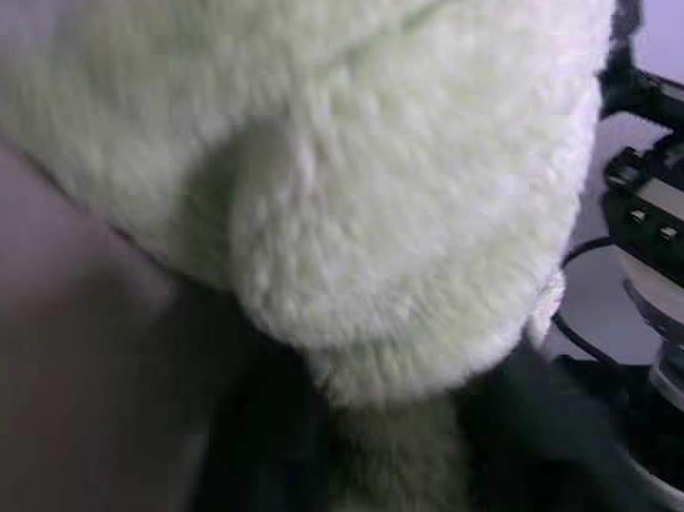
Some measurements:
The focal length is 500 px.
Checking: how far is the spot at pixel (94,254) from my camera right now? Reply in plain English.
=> In camera coordinates, the spot at pixel (94,254) has a depth of 7.0 centimeters.
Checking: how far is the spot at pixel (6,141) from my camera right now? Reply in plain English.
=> In camera coordinates, the spot at pixel (6,141) has a depth of 6.4 centimeters.
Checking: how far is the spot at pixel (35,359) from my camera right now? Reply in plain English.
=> In camera coordinates, the spot at pixel (35,359) has a depth of 7.5 centimeters.
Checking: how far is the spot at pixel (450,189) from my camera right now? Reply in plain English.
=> In camera coordinates, the spot at pixel (450,189) has a depth of 5.4 centimeters.
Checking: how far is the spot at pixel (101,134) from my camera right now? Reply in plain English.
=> In camera coordinates, the spot at pixel (101,134) has a depth of 5.9 centimeters.
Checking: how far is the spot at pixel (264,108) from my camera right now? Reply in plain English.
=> In camera coordinates, the spot at pixel (264,108) has a depth of 5.3 centimeters.
